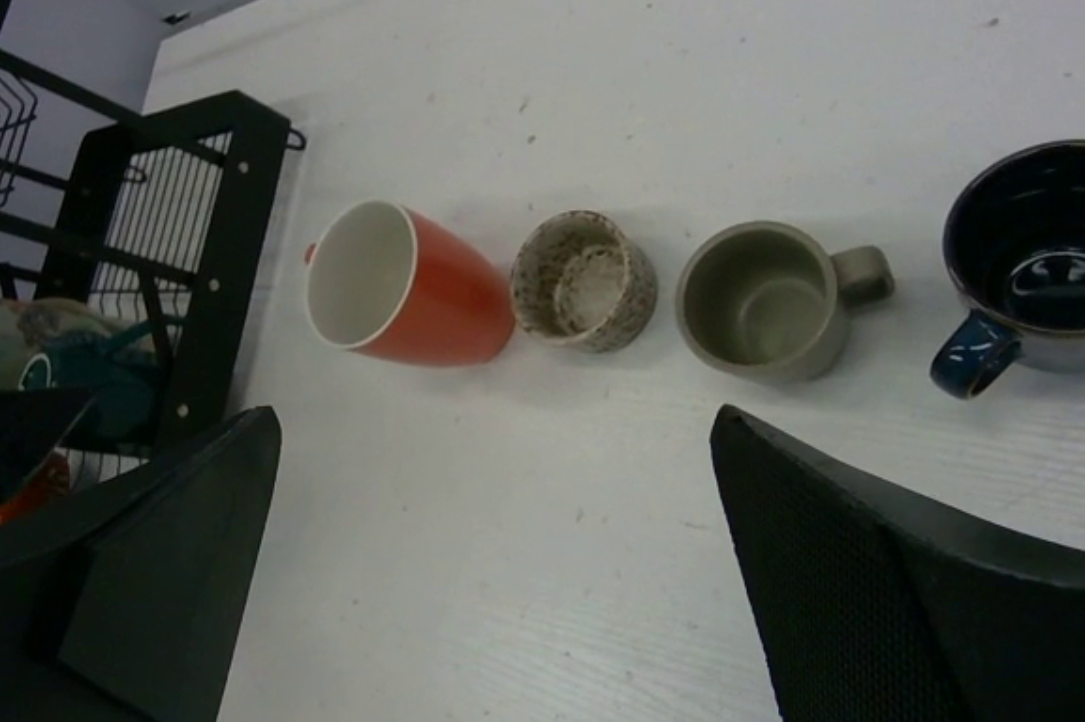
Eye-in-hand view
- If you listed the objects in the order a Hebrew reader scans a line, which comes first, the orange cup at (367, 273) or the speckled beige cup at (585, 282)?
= the speckled beige cup
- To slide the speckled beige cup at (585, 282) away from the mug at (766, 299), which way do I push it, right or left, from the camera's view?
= left
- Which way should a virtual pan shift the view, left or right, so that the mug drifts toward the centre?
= right
